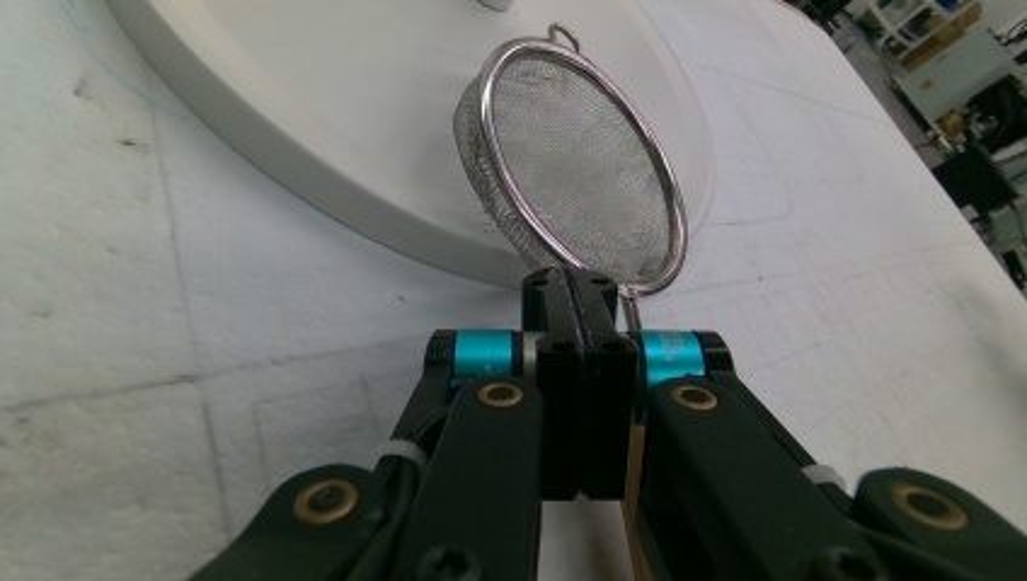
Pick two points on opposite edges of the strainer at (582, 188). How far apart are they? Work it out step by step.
True size ~ 6.2 cm
Opposite edges: (484, 65), (661, 286)
Size in the image = sqrt((661 - 484)**2 + (286 - 65)**2) = 283 px
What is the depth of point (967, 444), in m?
0.237
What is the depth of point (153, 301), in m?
0.088
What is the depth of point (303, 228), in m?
0.109
